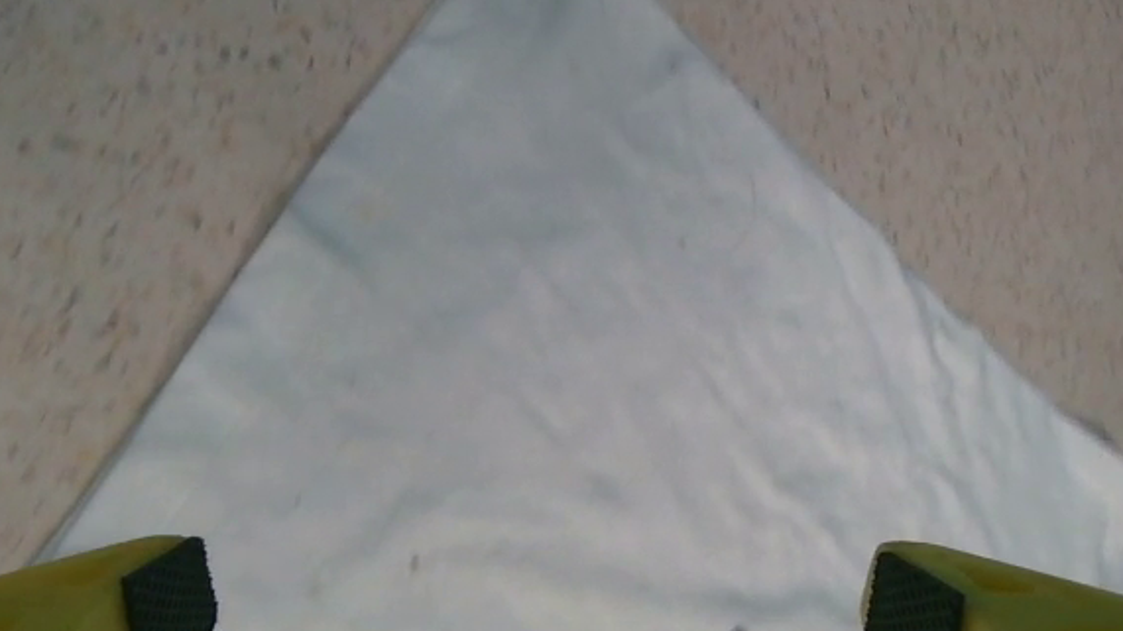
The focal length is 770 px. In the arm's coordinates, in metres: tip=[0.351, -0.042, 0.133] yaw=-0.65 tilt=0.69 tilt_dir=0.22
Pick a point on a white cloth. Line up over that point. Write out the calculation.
White cloth: pixel (567, 396)
Spot straight below the gripper: (315, 443)
Gap right in the image ≈ 0.076 m
Gap up in the image ≈ 0.010 m
Image right, in the arm's axes = (cos(yaw), sin(yaw)) = (cos(-0.65), sin(-0.65)) = (0.796, -0.605)
Image up, in the arm's axes = (-sin(yaw), cos(yaw)) = (0.605, 0.796)
Move = gap right × image right + gap up × image up = 0.076 × (0.796, -0.605) + 0.010 × (0.605, 0.796) = (0.067, -0.038) m
Target = tip + move = (0.351, -0.042) + (0.067, -0.038) = (0.418, -0.080) m
Length of the move = √(0.067² + (-0.038)²) = 0.077 m
Already lined up (within 0.02 m)? 0.077 ≥ 0.02, so no
